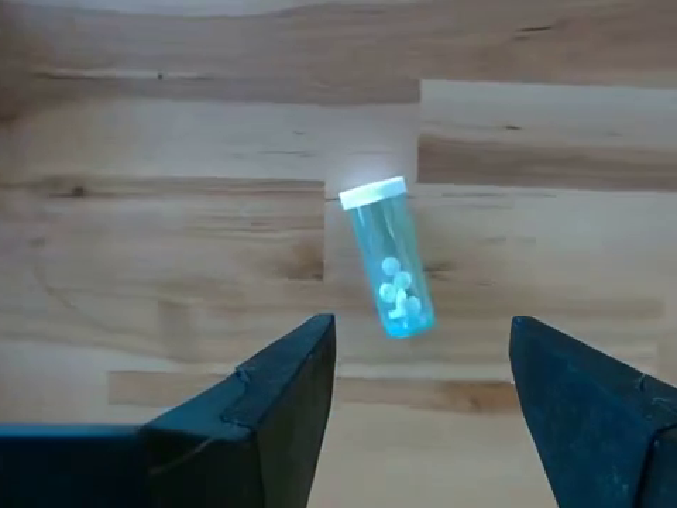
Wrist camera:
Given the gripper's current pointing direction, how far ahead of the fingertips is the pale green bottle located at (389,260)?
Answer:
0.083 m
Lateral offset direction of the pale green bottle located at (389,260) relative to the TCP: left or right?
Answer:
Left
